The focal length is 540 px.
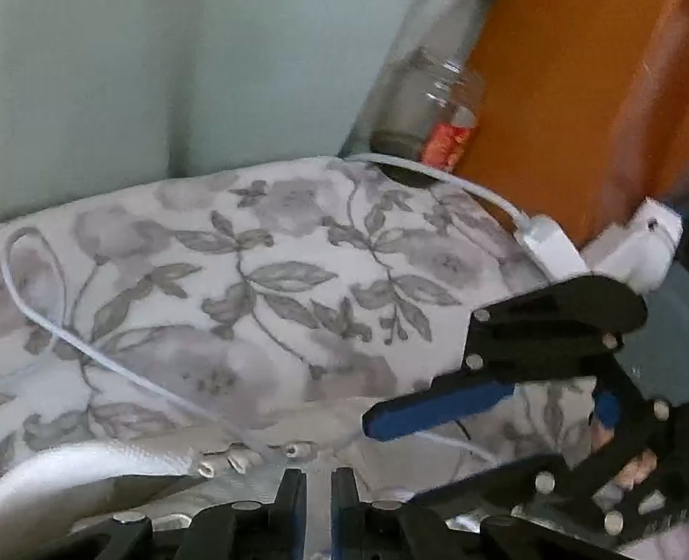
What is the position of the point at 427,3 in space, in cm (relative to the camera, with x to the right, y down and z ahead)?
(6.2, -21.1, 36.5)

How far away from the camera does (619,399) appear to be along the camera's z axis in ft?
0.651

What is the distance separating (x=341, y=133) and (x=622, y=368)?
0.307m

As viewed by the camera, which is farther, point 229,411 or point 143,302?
point 143,302

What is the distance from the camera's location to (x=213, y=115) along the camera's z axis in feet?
1.212

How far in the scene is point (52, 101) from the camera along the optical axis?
0.858ft

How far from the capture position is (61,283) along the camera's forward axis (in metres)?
0.283

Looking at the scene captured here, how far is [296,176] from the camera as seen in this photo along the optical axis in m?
0.419

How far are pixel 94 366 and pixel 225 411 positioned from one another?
7.3 centimetres

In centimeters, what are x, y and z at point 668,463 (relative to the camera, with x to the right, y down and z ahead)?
(11.8, 6.2, 16.1)

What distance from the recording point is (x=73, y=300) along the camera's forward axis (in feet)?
0.909

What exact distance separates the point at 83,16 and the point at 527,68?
34.7cm

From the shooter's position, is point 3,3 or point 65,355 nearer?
point 3,3

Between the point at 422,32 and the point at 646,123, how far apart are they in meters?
0.205

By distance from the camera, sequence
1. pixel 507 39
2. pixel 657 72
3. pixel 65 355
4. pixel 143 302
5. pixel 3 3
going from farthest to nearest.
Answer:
pixel 507 39
pixel 657 72
pixel 143 302
pixel 65 355
pixel 3 3

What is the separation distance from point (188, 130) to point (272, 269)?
0.412 feet

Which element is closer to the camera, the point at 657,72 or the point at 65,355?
the point at 65,355

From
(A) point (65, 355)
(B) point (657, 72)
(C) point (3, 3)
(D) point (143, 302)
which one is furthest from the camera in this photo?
(B) point (657, 72)

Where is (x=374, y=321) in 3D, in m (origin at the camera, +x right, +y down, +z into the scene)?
(0.019, 0.025, 0.335)

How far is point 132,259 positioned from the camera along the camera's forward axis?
31.1 centimetres

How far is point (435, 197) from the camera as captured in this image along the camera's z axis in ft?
1.555

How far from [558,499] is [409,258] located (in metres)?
0.254

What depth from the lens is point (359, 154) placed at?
46.3 centimetres
